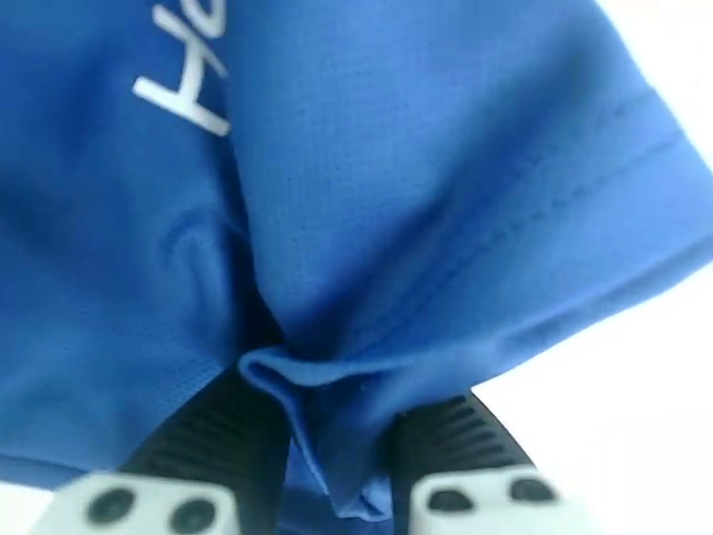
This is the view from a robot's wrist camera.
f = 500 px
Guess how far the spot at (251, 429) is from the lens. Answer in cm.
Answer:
9.4 cm
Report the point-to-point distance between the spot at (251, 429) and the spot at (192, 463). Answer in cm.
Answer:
1.3 cm
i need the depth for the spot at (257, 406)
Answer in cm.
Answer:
10.0 cm
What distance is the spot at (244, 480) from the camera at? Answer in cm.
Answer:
8.1 cm
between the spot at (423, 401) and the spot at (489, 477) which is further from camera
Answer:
the spot at (423, 401)
